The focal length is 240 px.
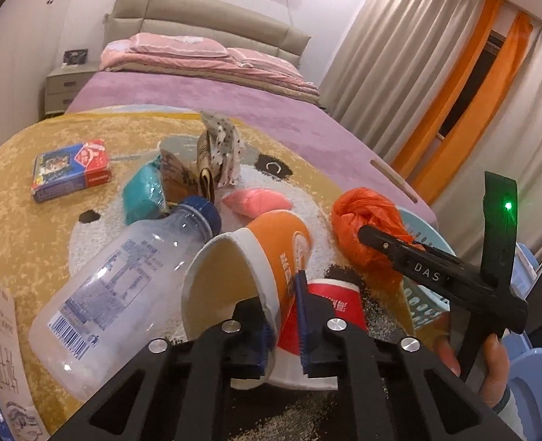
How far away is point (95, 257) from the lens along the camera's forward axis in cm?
10.5

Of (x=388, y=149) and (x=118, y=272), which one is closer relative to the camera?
(x=118, y=272)

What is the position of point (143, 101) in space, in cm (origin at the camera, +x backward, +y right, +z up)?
(-77.0, -52.2, 47.3)

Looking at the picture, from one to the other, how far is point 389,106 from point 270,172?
2058 millimetres

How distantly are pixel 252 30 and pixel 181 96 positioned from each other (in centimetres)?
136.3

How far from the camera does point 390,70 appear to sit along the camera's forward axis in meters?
1.68

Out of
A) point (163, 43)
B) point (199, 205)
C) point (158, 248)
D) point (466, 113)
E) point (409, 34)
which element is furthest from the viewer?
point (409, 34)

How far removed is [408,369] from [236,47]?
2066 millimetres

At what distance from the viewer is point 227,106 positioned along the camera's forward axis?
3.335 feet

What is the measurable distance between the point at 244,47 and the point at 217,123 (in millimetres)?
2105

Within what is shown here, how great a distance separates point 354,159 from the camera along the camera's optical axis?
112.4 centimetres

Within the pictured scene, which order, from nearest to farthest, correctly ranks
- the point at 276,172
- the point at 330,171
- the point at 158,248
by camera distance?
the point at 158,248 → the point at 276,172 → the point at 330,171

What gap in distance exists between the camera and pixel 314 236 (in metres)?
0.25

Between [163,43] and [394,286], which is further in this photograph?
[163,43]

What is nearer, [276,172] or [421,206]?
[276,172]

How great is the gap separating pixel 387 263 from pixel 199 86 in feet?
4.34

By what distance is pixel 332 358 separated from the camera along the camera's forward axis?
6.5 cm

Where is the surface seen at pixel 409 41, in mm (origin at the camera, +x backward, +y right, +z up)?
(-1420, 1222, 1648)

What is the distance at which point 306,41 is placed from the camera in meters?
1.94

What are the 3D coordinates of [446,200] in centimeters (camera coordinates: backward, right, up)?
(-148.2, 136.1, 16.4)

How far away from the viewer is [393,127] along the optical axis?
1.77 m

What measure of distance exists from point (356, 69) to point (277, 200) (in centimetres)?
254.0

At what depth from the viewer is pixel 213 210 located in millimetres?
173
